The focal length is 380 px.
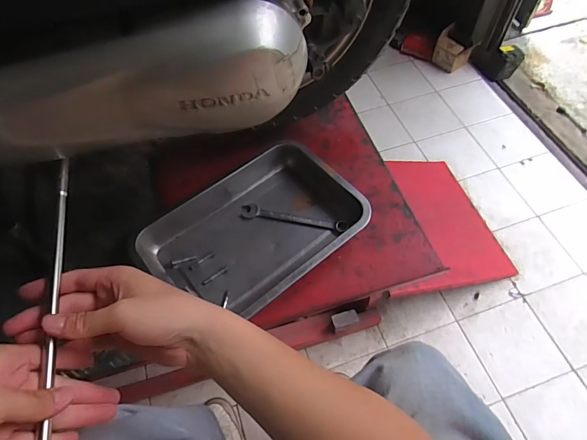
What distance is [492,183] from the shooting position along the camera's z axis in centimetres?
126.1

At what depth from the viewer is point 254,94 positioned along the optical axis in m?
0.370

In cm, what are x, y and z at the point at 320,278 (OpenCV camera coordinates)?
(3.8, 8.4, 55.1)

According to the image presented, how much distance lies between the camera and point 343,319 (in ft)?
3.027

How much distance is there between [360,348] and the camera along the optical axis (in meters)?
0.999

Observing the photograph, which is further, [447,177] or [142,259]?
[447,177]

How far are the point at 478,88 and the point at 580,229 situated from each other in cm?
67.4

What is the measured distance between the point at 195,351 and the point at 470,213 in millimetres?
1059

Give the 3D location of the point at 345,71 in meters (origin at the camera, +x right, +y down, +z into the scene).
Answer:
(0.079, -0.227, 0.588)

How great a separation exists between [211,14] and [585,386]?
1153 millimetres

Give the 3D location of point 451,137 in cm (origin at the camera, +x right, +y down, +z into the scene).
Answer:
(57.2, -29.7, 139.2)

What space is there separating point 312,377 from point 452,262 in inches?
31.13

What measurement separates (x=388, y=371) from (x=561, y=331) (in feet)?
2.754

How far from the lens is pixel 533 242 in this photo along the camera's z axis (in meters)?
1.129

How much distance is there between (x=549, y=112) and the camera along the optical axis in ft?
4.900

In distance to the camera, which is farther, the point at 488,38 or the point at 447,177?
the point at 488,38

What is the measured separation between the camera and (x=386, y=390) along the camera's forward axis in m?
0.427

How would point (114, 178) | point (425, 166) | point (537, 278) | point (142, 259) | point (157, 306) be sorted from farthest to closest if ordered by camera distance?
point (425, 166) → point (537, 278) → point (114, 178) → point (142, 259) → point (157, 306)

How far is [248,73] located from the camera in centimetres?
35.2

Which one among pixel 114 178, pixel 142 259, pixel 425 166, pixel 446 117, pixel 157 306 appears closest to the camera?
pixel 157 306

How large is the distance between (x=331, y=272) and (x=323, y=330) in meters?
0.452

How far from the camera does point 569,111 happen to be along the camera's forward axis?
1.539m
